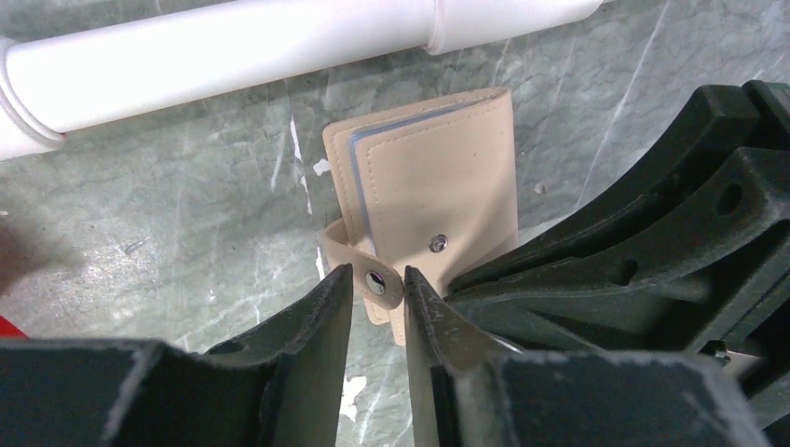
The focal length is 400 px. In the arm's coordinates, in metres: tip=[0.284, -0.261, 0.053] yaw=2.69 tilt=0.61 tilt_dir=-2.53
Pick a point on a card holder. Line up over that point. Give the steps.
Card holder: pixel (420, 155)
Spot straight below the gripper: (377, 273)
Gap right in the picture ≈ 0.021 m
Gap up in the picture ≈ 0.040 m
Picture right, in the arm's axes = (cos(yaw), sin(yaw)) = (cos(2.69), sin(2.69)) = (-0.900, 0.436)
Picture up, in the arm's axes = (-sin(yaw), cos(yaw)) = (-0.436, -0.900)
Move = gap right × picture right + gap up × picture up = 0.021 × (-0.900, 0.436) + 0.040 × (-0.436, -0.900) = (-0.036, -0.027) m
Goal = tip + move = (0.284, -0.261) + (-0.036, -0.027) = (0.248, -0.288) m
Distance to move = √((-0.036)² + (-0.027)²) = 0.045 m
Lined up before the move (within 0.02 m)? 0.045 ≥ 0.02, so no
